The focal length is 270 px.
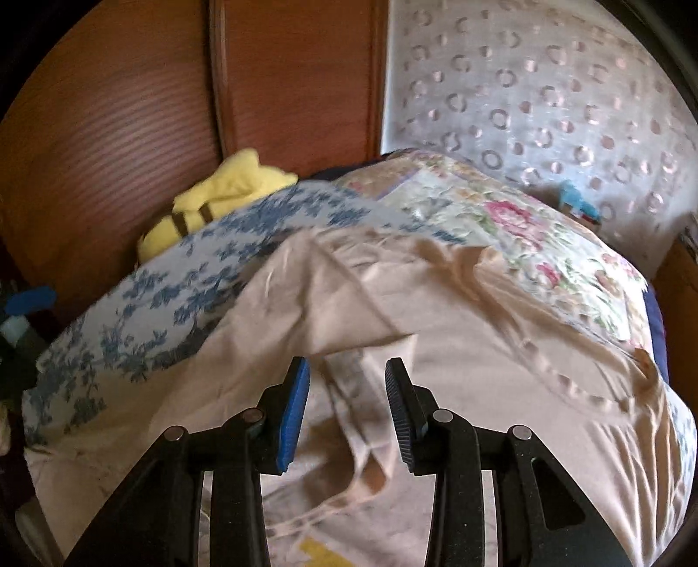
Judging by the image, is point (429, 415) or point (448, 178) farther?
point (448, 178)

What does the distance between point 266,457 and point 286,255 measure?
15.5 cm

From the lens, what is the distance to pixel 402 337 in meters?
0.15

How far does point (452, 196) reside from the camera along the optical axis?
87.8cm

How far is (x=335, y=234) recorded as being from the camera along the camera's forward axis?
0.717 ft

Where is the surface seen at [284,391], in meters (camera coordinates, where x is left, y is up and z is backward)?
(0.023, -0.034, -0.092)

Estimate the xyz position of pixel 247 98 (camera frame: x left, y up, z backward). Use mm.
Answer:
(275, 542, -550)

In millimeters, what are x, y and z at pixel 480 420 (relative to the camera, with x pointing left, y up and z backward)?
(-69, -64, -119)

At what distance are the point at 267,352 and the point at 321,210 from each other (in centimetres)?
16.7

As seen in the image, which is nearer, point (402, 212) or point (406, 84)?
point (402, 212)

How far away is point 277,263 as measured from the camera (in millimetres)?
191

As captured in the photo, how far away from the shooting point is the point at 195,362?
0.13 m

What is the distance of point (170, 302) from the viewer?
0.18m

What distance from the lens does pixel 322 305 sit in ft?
0.55

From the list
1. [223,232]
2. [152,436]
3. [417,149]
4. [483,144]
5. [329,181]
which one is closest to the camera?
[152,436]

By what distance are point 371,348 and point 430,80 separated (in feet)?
6.63

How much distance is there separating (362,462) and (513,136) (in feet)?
6.30

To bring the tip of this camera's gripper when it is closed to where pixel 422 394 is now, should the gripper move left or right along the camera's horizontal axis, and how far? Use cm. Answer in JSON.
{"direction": "right", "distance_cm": 2.5}

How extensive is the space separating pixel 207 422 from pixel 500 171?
1976 millimetres

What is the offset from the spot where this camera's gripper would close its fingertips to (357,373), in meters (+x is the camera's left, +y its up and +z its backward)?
(-0.003, 0.000, 0.001)

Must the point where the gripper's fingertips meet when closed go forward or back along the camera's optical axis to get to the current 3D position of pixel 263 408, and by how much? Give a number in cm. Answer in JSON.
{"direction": "back", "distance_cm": 4.7}

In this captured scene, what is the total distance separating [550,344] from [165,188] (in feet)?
2.62

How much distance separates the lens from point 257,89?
55.2 centimetres

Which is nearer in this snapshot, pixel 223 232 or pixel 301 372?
pixel 301 372

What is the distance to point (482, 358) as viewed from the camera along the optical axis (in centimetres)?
14.5

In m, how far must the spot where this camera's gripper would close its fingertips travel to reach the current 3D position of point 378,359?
0.02

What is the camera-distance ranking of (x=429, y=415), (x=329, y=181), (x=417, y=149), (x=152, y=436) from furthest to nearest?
(x=417, y=149) > (x=329, y=181) > (x=152, y=436) > (x=429, y=415)
